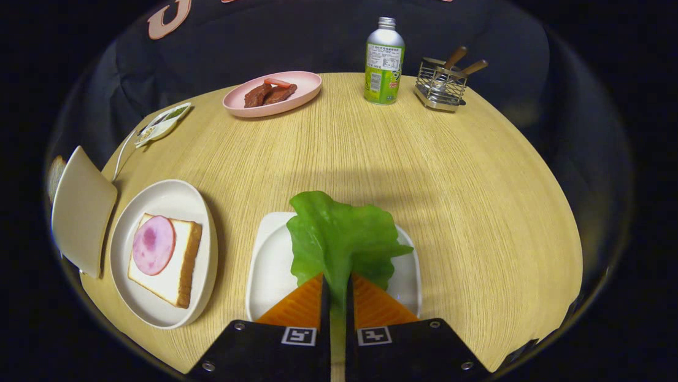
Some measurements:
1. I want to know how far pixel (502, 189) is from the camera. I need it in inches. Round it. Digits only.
8
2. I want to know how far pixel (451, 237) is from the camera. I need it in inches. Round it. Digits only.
7
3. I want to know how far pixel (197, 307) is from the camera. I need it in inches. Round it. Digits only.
4
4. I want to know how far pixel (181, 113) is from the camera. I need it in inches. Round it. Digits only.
14
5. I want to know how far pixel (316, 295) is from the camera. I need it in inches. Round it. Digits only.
4
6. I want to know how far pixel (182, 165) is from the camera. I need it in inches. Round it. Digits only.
10
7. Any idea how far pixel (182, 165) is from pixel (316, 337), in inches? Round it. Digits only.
13
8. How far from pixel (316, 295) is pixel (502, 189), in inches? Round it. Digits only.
11
